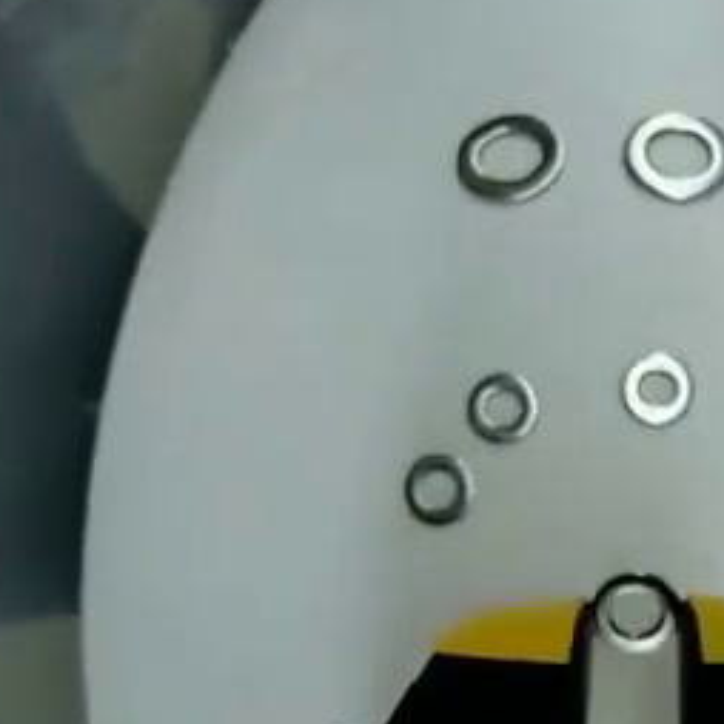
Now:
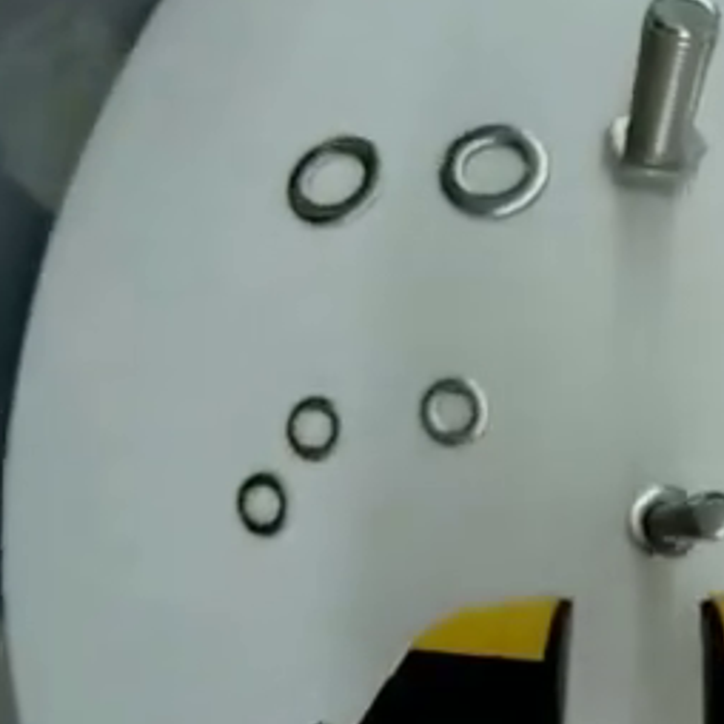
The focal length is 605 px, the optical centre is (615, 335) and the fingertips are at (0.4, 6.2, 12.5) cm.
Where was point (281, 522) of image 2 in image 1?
[462, 505]
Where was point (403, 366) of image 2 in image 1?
[597, 344]
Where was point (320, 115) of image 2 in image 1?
[486, 91]
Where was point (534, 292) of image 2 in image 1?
out of view
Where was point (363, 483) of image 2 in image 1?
[560, 463]
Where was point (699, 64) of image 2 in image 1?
out of view
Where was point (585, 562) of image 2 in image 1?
out of view
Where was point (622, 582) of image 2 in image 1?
out of view
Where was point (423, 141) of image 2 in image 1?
[600, 124]
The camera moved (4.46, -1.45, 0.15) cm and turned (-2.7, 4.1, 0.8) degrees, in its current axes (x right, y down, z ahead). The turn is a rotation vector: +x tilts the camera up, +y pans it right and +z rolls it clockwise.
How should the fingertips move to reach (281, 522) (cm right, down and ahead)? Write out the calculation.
Same point in image 1: (462, 505)
Lens distortion: too large to triangulate
Depth ≈ 14.8 cm
Right of the camera ≈ -9.5 cm
Down from the camera ≈ 5.4 cm
Offset = (right, down, depth) - fingertips = (-9.5, 5.4, 14.8) - (0.4, 6.2, 12.5) = (-9.9, -0.8, 2.3) cm
Would closing now pinch that exact spot? no
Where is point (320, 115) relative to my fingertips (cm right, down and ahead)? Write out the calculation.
Same point in image 1: (486, 91)
Lens distortion: too large to triangulate
Depth ≈ 19.2 cm
Right of the camera ≈ -10.8 cm
Down from the camera ≈ -8.0 cm
Offset = (right, down, depth) - fingertips = (-10.8, -8.0, 19.2) - (0.4, 6.2, 12.5) = (-11.2, -14.2, 6.7) cm
Would closing now pinch that exact spot? no
